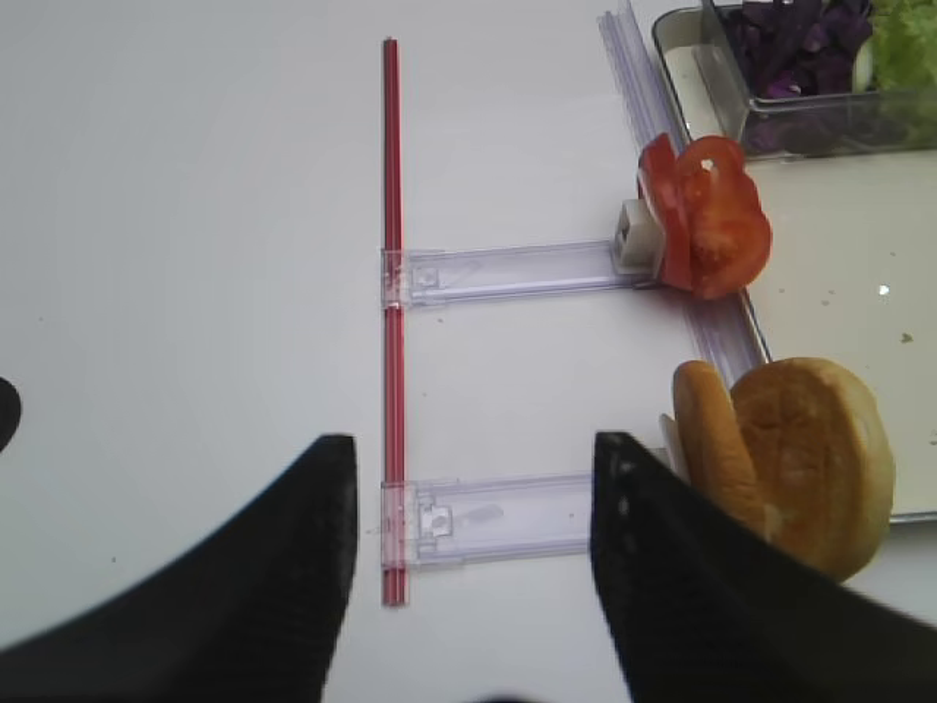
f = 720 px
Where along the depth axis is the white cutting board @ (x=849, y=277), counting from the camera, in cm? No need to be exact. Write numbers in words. forty centimetres
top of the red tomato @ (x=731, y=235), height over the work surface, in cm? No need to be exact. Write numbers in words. six centimetres
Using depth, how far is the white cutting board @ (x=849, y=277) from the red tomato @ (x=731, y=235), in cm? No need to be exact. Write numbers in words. nine centimetres
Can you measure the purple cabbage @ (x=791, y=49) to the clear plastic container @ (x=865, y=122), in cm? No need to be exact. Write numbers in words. seven centimetres
